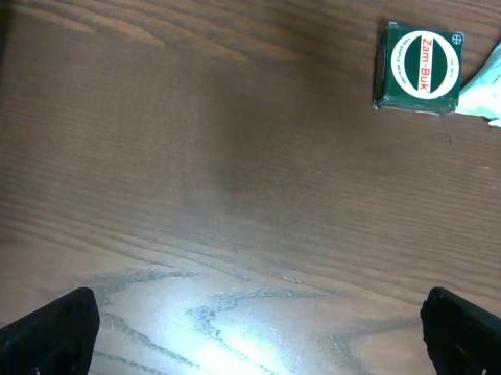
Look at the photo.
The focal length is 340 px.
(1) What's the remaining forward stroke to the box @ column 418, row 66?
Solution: approximately 20.6 cm
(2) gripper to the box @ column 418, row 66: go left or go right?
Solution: right
